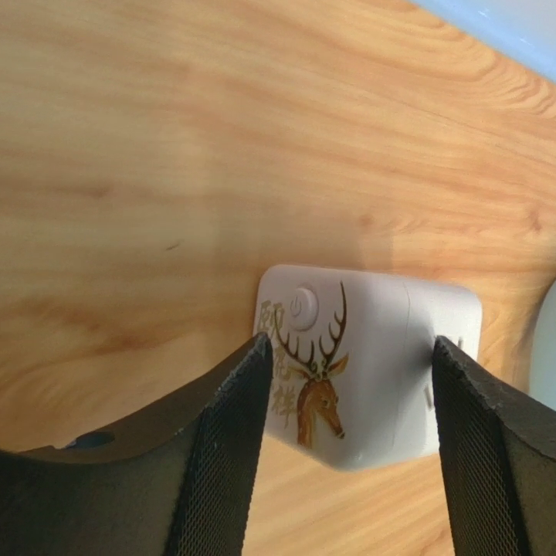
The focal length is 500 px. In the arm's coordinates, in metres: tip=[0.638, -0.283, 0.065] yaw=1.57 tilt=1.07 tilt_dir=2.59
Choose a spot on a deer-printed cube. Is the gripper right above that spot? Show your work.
Deer-printed cube: at (374, 384)
Going straight down, the gripper lands at: (349, 347)
Gap right in the image ~ -0.007 m (measured in the arm's xy plane; from this camera angle, the point appears right of the landing spot)
Gap up in the image ~ -0.007 m
Image right, in the arm's axes = (cos(yaw), sin(yaw)) = (cos(1.57), sin(1.57)) = (0.001, 1.000)
Image up, in the arm's axes = (-sin(yaw), cos(yaw)) = (-1.000, 0.001)
Move = gap right * image right + gap up * image up = -0.007 * (0.001, 1.000) + (-0.007) * (-1.000, 0.001) = (0.007, -0.007) m
New position = tip + move = (0.638, -0.283) + (0.007, -0.007) = (0.645, -0.290) m
Length of the move = sqrt(0.007**2 + (-0.007)**2) = 0.010 m
Lined up (within 0.02 m)? 0.010 < 0.02, so yes
